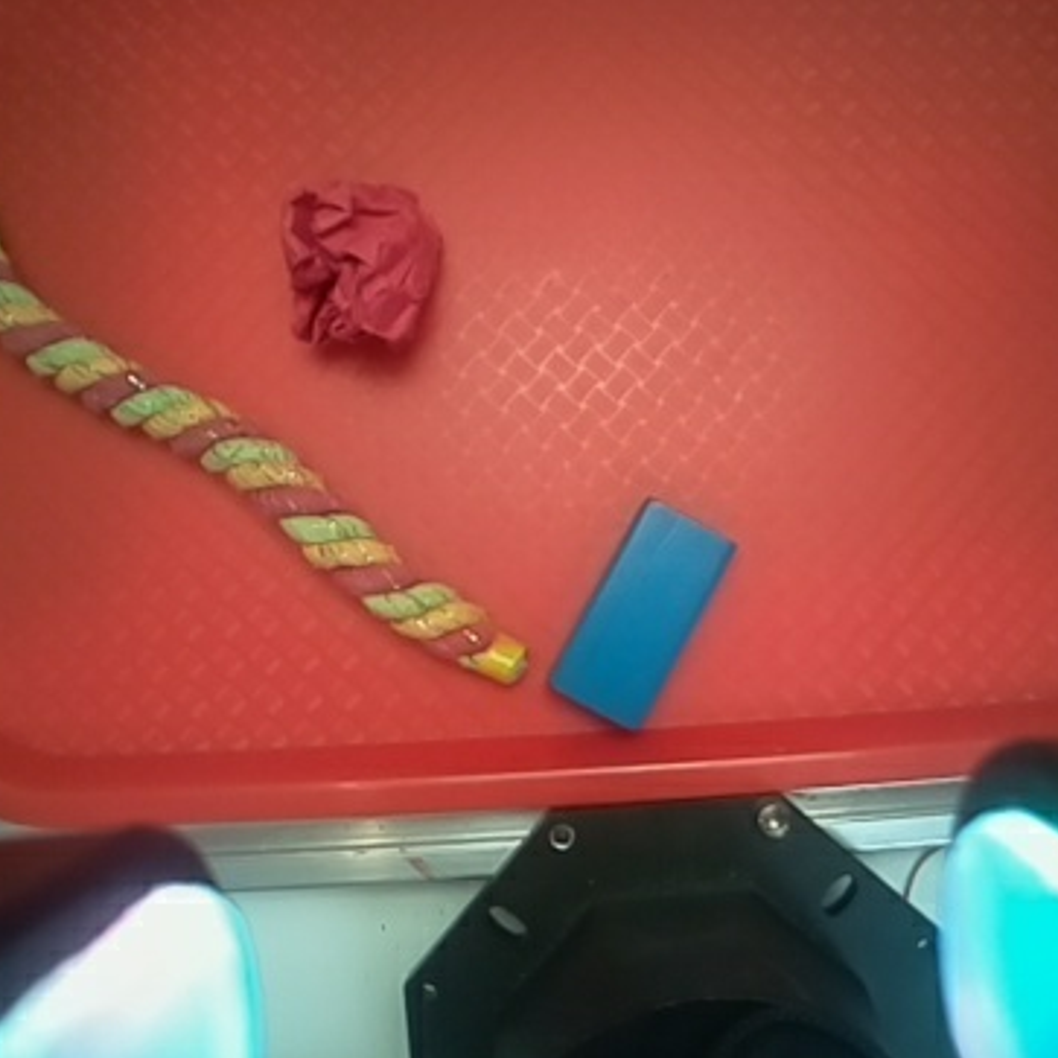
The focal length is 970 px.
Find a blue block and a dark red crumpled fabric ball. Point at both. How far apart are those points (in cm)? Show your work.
Blue block: at (642, 613), depth: about 27.0 cm
Dark red crumpled fabric ball: at (368, 266), depth: about 24.8 cm
Difference in the image plane: about 11.6 cm
Depth difference = 27.0 - 24.8 = 2.2 cm
Straight-line distance = sqrt(difference in the image plane^2 + depth difference^2) = sqrt(11.6^2 + 2.2^2) = 11.8 cm
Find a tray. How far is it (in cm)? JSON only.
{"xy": [890, 269], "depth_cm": 29.4}
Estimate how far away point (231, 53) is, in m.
0.291
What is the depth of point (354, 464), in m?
0.284
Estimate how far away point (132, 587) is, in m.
0.280
